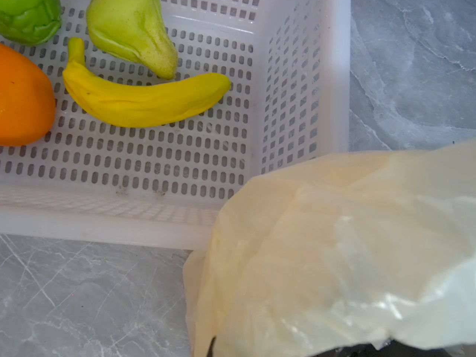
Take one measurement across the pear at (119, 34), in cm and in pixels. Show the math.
Actual span ≈ 6.6 cm
Endpoints: (89, 34), (167, 34)
Apparent span = 167 − 89 = 78 px
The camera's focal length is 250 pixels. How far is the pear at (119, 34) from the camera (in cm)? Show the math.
Depth = focal length × actual span ÷ apparent span = 250 × 6.6 ÷ 78 = 21.2 cm
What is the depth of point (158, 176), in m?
0.250
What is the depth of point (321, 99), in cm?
18.6
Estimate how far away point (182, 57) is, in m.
0.269
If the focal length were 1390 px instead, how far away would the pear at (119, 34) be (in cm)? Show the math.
Depth = focal length × actual span ÷ apparent span = 1390 × 6.6 ÷ 78 = 117.6 cm
